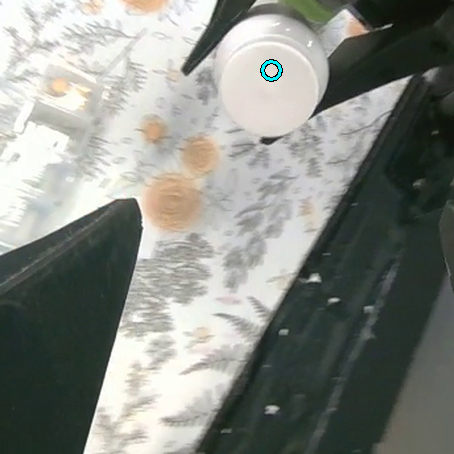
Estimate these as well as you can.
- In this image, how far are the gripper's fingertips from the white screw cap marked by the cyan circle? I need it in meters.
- 0.070 meters
